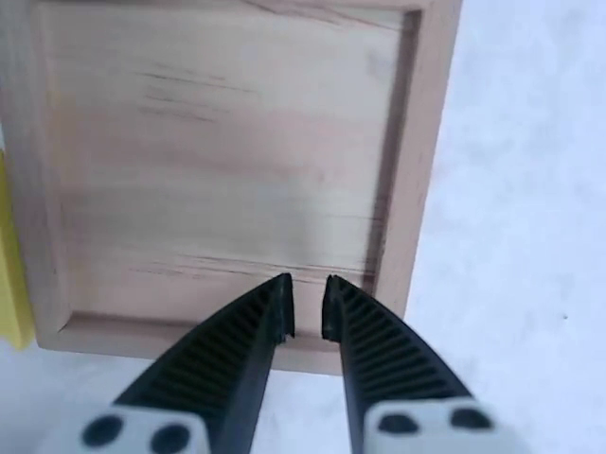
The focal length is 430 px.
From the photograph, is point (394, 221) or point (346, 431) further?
point (346, 431)

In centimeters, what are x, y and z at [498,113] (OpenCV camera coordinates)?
(5.2, -3.2, 12.1)

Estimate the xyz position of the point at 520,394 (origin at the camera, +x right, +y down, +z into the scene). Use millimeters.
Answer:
(74, 60, 153)

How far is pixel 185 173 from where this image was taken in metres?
0.128

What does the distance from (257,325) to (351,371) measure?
2.7cm

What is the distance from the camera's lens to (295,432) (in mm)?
162

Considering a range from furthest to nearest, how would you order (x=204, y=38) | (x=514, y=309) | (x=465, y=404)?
(x=514, y=309) > (x=204, y=38) > (x=465, y=404)

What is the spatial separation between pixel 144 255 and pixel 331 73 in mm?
81

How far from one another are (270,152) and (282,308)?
0.149ft

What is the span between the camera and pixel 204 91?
0.393 feet

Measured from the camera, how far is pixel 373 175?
128mm

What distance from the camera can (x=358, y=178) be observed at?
0.420 ft

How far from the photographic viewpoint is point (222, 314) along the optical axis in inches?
4.24

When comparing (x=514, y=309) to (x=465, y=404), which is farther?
(x=514, y=309)

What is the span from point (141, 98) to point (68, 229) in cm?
4.9

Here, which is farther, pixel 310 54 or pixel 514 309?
pixel 514 309

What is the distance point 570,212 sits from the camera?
0.130m

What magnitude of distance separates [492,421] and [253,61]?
0.102m

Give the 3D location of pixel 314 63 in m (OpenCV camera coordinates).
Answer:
(0.000, -0.045, 0.118)

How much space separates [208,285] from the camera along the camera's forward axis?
14.1 centimetres

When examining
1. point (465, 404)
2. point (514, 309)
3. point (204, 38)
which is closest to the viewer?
point (465, 404)

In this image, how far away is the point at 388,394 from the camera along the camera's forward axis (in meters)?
0.083
